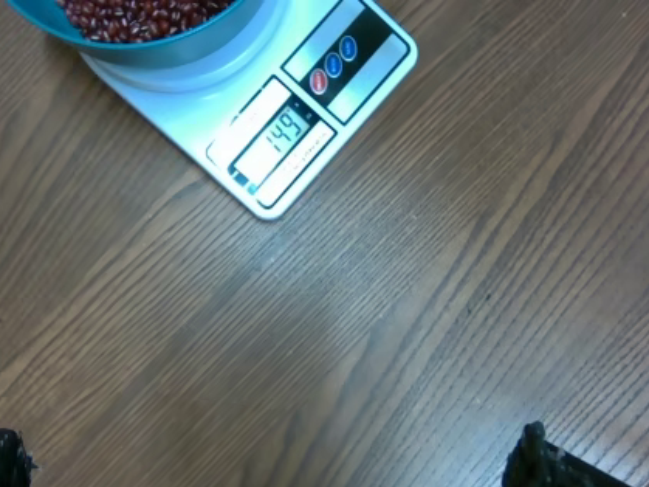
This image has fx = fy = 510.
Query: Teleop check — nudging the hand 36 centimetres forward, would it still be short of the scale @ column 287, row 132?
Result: no
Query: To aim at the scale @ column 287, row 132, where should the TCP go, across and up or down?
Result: Translate 0.9 centimetres to the right and 1.5 centimetres up.
